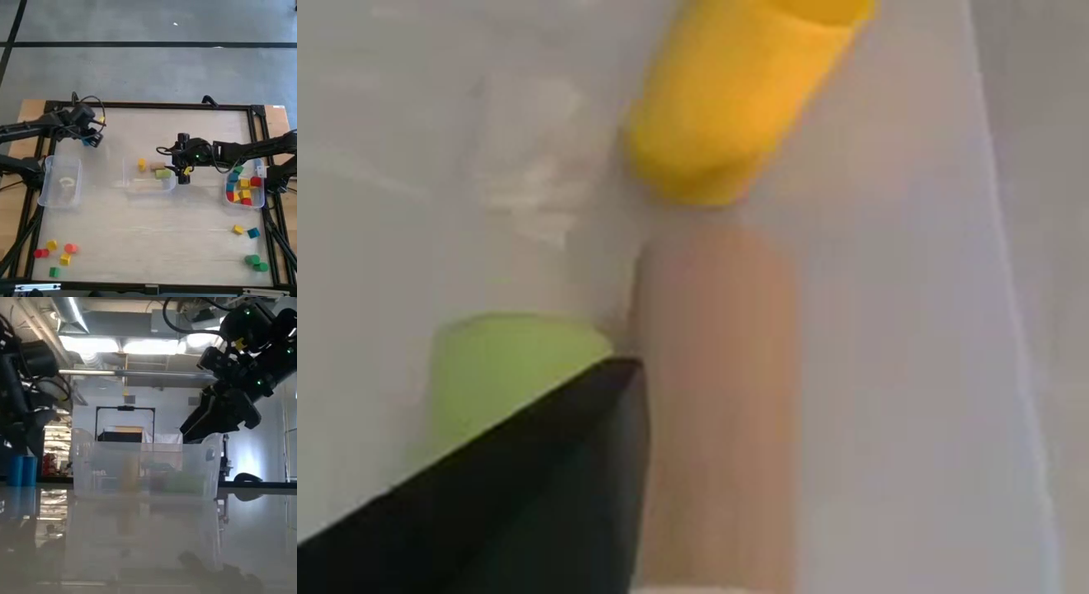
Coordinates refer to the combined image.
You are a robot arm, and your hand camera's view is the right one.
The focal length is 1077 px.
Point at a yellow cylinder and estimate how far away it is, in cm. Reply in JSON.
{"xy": [747, 44], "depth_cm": 18.0}
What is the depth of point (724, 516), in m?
0.16
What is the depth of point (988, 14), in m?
0.29
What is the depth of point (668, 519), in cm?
16.2
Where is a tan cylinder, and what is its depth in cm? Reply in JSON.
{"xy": [714, 417], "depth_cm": 17.0}
